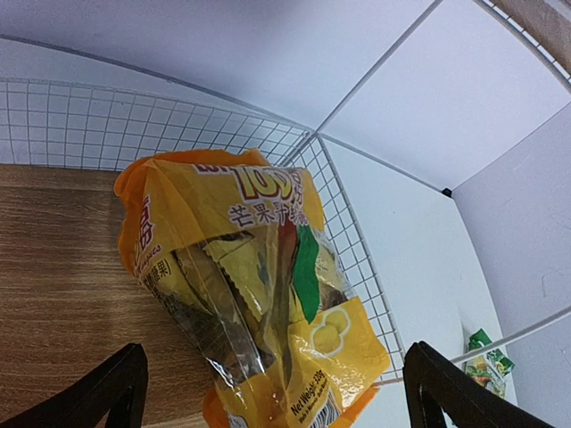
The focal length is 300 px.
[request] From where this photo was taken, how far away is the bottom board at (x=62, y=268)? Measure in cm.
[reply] 14.8 cm
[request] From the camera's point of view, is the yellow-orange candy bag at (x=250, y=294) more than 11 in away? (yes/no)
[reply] no
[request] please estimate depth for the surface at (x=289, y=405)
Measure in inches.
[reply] 4.2 in
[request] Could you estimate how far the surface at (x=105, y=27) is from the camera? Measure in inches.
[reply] 9.9 in
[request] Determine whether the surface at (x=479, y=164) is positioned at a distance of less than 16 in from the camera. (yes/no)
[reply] no
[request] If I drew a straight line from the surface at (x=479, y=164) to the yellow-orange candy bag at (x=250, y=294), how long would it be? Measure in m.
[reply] 0.672 m
